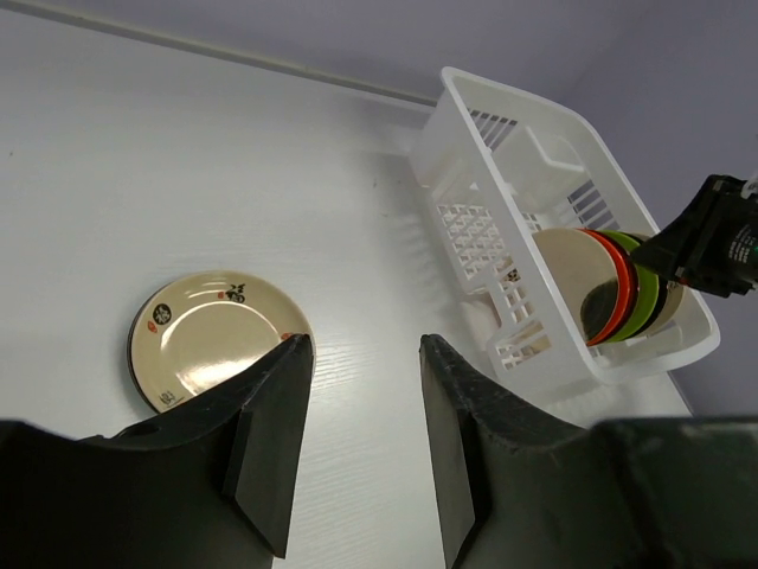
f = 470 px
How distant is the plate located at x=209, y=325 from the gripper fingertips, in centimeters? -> It measures 29.1 centimeters.
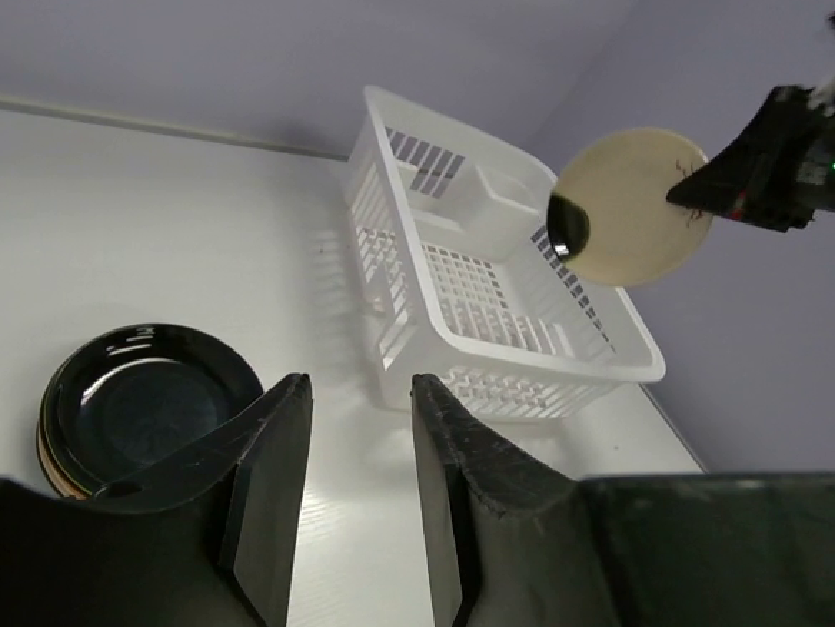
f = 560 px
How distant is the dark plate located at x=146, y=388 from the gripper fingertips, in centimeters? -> It measures 32.0 centimeters.
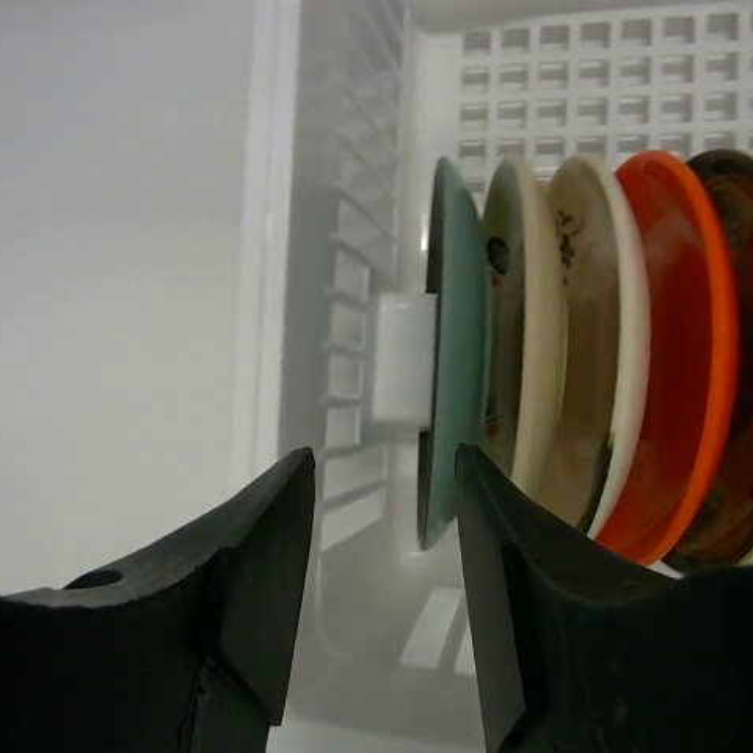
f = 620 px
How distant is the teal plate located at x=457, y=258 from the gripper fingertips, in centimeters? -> It measures 7.6 centimeters.
